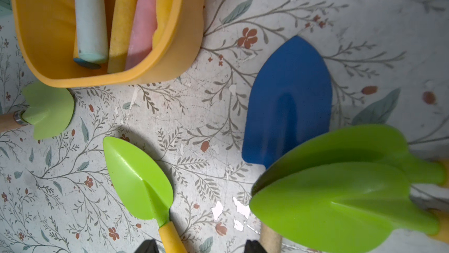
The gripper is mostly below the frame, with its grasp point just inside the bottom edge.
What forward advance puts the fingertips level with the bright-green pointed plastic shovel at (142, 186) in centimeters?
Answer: 10.3 cm in the pointing direction.
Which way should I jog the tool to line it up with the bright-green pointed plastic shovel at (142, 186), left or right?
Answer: Left, no doubt.
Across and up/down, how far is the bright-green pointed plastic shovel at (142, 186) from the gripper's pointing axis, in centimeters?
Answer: The gripper should go 7.1 cm left and 4.1 cm down.
